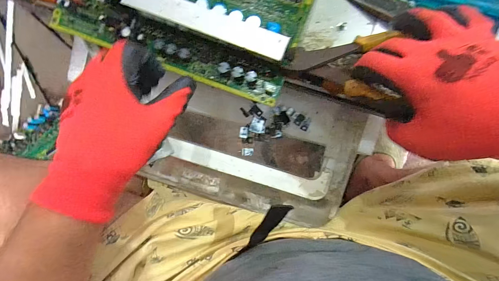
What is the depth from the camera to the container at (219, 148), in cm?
35.8
